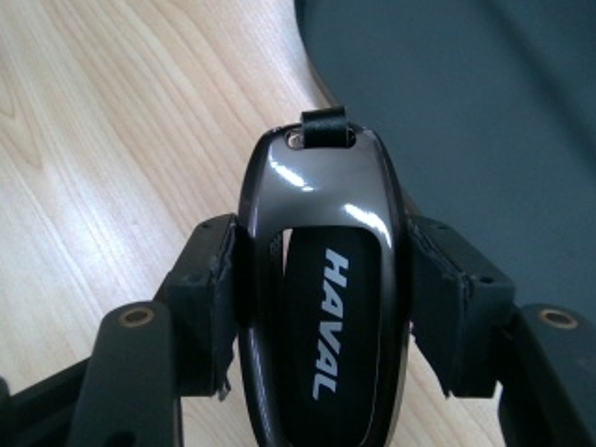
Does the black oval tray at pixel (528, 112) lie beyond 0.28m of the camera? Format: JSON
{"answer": false}
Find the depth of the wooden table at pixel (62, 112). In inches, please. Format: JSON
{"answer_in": 9.6}
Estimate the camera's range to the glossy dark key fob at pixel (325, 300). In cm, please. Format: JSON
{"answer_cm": 8.6}
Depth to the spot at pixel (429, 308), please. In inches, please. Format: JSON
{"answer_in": 3.2}
